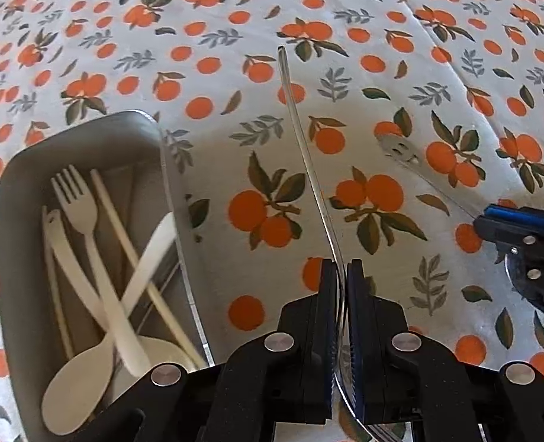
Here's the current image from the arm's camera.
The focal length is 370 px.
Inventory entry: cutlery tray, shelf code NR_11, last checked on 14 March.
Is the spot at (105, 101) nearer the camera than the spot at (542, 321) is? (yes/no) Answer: No
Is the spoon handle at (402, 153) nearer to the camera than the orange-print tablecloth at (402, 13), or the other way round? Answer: The spoon handle
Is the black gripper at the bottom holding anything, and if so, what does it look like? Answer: Yes, it is holding a long, thin, shiny metal object between its fingers.
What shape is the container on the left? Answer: It is an open rectangular tray with rounded corners.
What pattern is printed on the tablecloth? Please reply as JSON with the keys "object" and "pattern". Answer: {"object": "tablecloth", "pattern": "round orange fruits with leafy sprigs"}
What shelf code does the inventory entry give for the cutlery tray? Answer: The shelf code given for the cutlery tray is NR_11.
